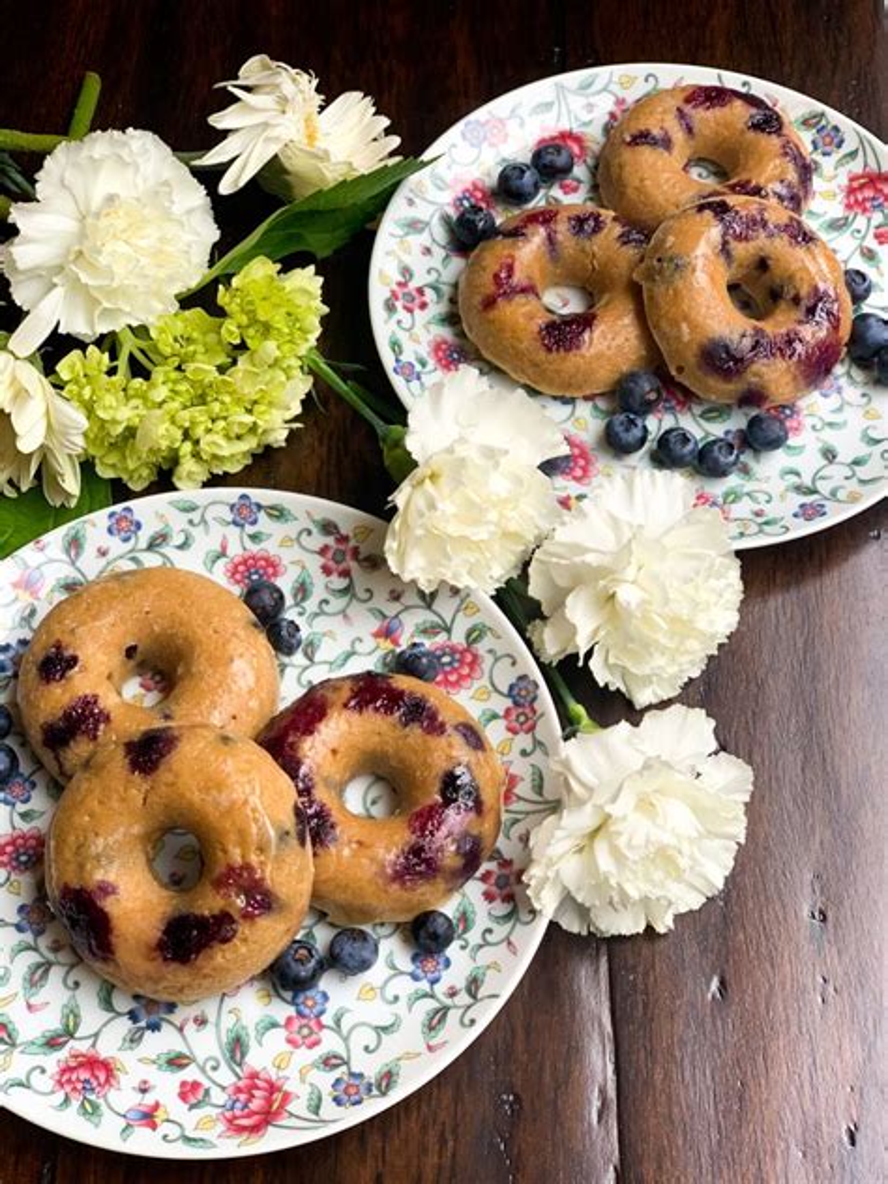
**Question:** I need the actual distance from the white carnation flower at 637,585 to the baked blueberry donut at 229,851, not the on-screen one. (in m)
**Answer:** 0.143 m.

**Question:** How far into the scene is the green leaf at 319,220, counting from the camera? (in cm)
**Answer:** 77.0 cm.

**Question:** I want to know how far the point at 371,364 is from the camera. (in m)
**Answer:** 0.785 m.

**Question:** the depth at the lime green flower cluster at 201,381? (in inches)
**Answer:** 28.5 in.

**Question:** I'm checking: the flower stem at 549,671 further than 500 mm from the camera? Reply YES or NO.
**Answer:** YES.

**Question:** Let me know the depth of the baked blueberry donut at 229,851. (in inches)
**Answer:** 25.2 in.

